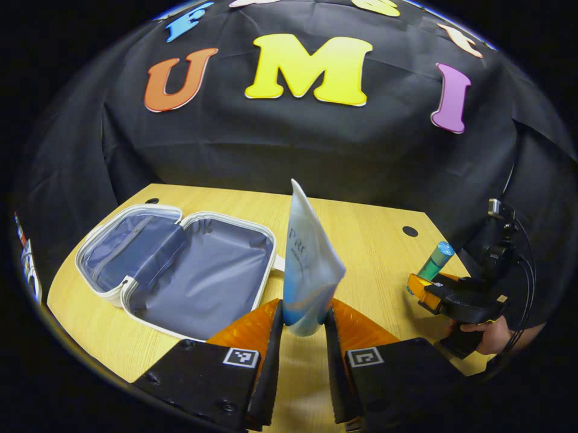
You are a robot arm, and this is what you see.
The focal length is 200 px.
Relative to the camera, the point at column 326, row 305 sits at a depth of 10.0 centimeters.
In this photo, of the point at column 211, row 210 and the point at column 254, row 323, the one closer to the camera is the point at column 254, row 323.
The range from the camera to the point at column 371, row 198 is 58.4 centimeters.
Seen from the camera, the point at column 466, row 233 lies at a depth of 56.7 centimeters.
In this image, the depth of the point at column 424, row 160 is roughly 46.6 centimeters.
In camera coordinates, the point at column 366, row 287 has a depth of 32.0 centimeters.
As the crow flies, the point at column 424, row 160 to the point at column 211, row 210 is 66.8 centimeters.
